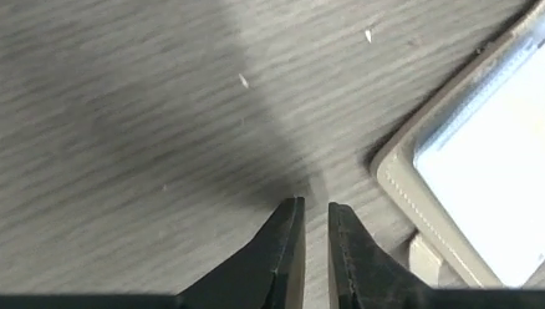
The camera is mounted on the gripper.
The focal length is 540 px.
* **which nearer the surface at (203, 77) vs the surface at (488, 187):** surface at (203, 77)
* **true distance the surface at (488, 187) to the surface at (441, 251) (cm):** 2.9
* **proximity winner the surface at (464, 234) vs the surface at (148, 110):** surface at (148, 110)
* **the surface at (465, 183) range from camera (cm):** 16.4
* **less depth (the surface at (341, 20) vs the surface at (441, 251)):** surface at (341, 20)
